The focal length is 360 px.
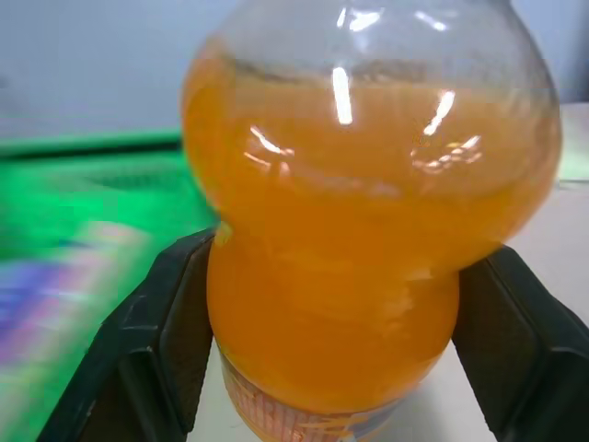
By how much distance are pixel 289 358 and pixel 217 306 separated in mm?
18

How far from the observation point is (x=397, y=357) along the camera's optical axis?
0.07 metres

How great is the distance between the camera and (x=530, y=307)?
2.49 inches

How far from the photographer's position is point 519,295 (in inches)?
2.56

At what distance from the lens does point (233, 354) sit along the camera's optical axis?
0.07m

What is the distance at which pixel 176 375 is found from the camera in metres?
0.06

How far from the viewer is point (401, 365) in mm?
71

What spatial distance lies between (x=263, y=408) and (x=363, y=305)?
36 mm

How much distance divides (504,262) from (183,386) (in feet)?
0.22

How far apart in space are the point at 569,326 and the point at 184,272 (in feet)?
0.23

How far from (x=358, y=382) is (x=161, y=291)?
41mm

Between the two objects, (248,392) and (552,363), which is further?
(248,392)

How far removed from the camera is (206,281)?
0.255 feet

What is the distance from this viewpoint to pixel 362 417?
3.02 inches

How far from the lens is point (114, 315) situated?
6.2 centimetres

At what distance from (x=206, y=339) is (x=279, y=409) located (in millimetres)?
22

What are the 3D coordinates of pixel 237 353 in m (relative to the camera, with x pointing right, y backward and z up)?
(-0.011, -0.073, -0.027)

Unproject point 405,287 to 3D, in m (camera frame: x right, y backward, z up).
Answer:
(0.020, -0.067, -0.012)

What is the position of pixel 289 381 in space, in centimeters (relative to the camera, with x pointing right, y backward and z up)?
(-0.1, -7.0, -3.1)
